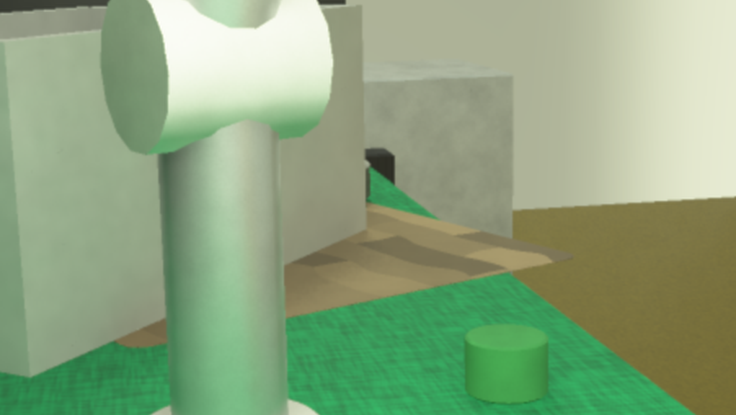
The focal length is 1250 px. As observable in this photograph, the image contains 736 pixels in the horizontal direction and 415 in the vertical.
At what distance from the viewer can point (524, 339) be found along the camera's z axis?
59.2cm

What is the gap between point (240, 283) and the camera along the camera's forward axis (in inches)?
17.16

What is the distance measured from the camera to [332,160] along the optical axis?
2.969 ft

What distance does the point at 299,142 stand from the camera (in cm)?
86.1

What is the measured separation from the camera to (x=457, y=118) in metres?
2.516

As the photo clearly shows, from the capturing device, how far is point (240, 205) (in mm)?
431

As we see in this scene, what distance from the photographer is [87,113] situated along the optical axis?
2.153 feet

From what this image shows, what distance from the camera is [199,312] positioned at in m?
0.437
